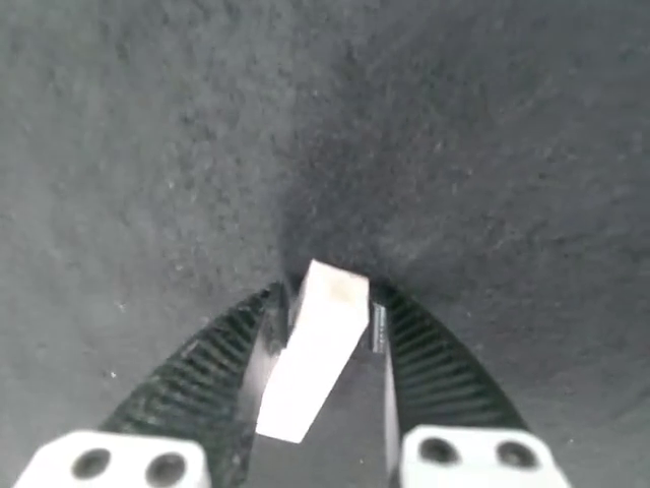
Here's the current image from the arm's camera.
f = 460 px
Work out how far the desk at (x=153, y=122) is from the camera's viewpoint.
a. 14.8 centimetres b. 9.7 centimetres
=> b.
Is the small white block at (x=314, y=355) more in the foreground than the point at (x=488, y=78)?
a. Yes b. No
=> b.
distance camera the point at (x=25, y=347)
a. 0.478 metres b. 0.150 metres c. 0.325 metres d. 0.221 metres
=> b.
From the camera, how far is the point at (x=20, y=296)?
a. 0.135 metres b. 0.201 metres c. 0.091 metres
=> a.
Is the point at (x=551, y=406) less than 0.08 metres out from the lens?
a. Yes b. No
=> b.
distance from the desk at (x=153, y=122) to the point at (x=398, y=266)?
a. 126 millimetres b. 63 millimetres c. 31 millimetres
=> b.
